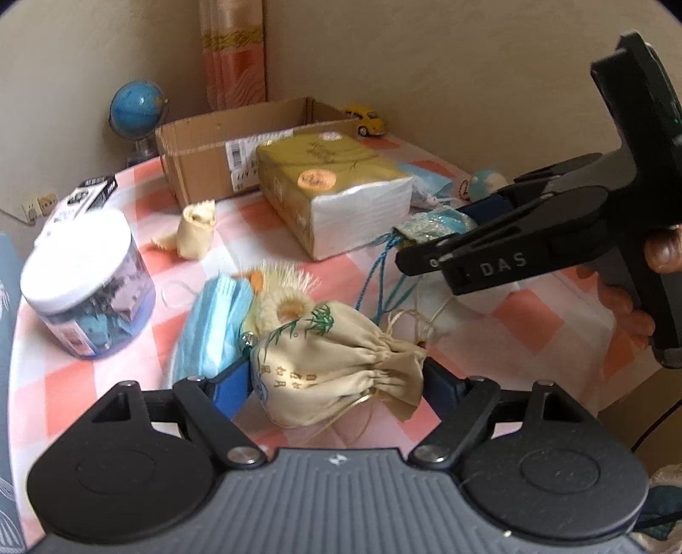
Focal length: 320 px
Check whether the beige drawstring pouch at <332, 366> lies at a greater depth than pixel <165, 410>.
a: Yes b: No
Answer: a
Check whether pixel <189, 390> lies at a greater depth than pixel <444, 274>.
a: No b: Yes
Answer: a
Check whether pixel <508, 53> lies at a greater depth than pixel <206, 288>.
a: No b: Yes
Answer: b
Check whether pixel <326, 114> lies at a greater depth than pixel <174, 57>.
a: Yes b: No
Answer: b
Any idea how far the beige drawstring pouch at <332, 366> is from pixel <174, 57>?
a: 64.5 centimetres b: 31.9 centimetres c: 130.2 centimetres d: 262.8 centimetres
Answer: c
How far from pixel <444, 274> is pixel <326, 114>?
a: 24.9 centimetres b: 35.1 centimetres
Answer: b
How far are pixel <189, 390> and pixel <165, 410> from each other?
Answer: 1.1 centimetres
